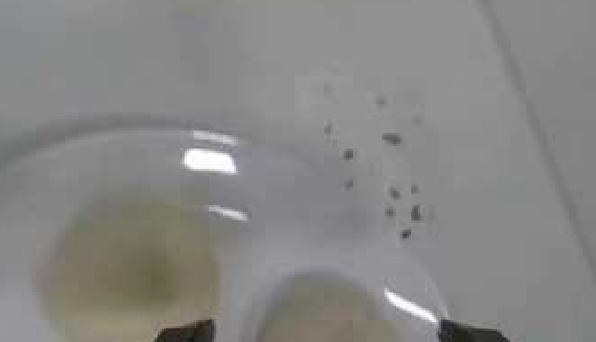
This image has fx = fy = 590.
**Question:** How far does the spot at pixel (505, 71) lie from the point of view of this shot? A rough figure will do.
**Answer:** 438 millimeters

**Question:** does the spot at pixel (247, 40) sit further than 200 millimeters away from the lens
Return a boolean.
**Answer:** true

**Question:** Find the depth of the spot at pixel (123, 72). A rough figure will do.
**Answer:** 326 millimeters

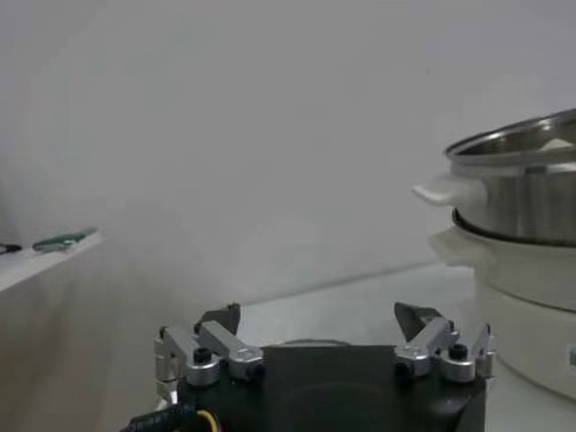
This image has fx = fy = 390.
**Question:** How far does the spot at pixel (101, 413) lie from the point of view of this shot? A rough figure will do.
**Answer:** 810 millimeters

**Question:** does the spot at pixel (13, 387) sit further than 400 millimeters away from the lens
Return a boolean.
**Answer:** true

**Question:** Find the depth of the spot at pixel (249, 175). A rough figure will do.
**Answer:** 684 millimeters

